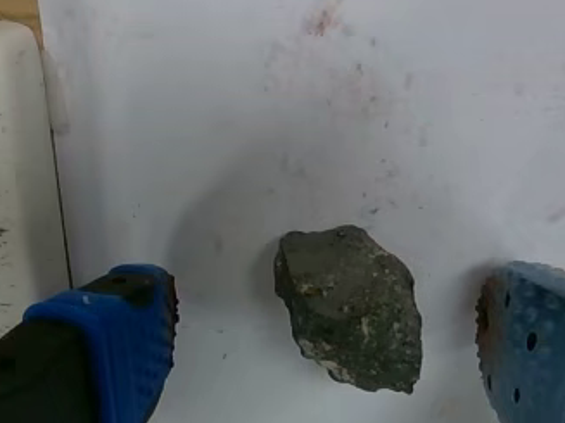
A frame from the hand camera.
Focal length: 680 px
Work out how far the small dark mineral near [346, 292] is from the camera's viewpoint. Round it. Spell it out. -> Ten centimetres
is the small dark mineral near [346, 292] over 3.1 centimetres wide
Yes or no? -> No
